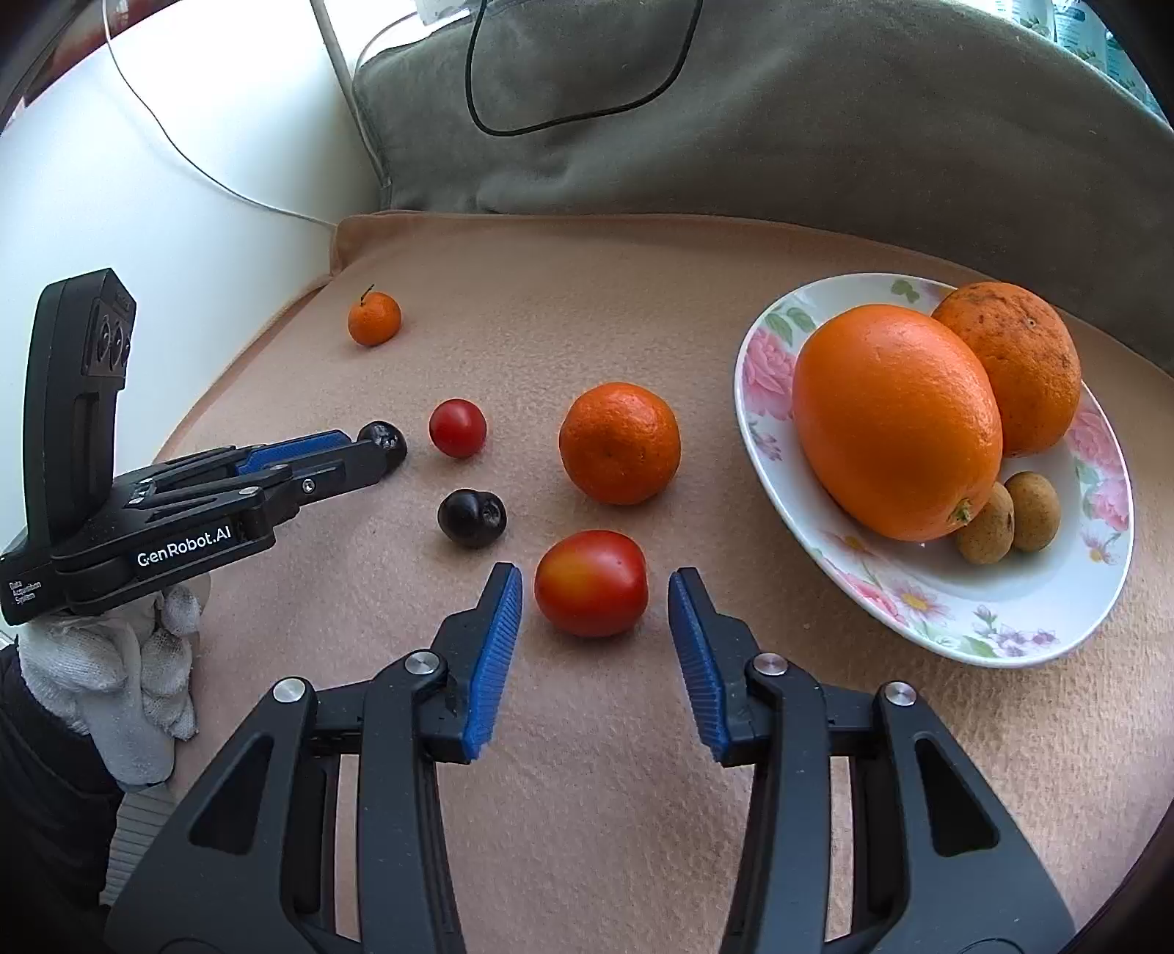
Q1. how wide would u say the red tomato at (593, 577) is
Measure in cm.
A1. 3.1cm

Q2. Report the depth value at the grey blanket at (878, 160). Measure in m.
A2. 0.162m

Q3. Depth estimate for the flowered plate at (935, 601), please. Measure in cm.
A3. 9.4cm

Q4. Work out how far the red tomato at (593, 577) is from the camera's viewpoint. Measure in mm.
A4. 118mm

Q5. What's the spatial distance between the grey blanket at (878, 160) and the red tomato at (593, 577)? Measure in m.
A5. 0.249m

